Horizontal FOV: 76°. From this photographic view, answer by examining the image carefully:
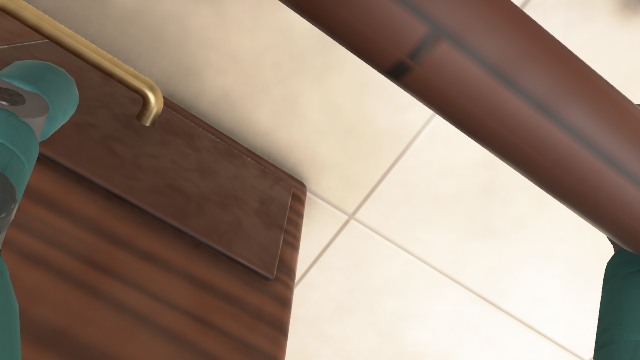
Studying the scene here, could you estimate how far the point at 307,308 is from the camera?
605 millimetres

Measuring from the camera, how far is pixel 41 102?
0.381ft

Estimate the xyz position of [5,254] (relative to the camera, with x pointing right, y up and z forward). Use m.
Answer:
(-0.162, -0.038, 0.210)

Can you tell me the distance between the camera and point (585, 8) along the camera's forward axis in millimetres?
430

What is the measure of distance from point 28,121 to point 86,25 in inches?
16.45

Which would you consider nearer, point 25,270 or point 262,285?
point 25,270

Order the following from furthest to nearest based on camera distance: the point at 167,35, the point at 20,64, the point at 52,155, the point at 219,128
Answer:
the point at 219,128
the point at 167,35
the point at 52,155
the point at 20,64

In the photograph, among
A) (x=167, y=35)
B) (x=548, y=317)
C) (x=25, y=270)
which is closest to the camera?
(x=25, y=270)

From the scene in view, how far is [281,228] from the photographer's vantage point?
0.375m

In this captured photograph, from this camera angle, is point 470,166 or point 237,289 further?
point 470,166

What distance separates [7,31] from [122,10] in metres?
0.114

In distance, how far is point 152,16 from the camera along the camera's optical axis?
1.461 feet

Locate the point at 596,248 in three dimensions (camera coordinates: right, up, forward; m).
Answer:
(0.372, -0.092, 0.549)

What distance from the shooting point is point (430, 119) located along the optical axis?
0.483 m

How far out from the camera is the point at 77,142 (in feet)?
0.988

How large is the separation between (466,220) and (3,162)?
1.708 ft

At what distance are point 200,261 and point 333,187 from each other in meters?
0.259

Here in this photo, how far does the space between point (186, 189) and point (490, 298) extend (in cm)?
46.5

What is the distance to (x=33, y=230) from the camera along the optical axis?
0.756 ft

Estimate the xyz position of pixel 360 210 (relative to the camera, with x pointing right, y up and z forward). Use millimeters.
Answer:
(53, -40, 535)

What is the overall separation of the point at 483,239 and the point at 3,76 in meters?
0.543

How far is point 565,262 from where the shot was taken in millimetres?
559

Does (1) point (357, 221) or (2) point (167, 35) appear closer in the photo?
(2) point (167, 35)
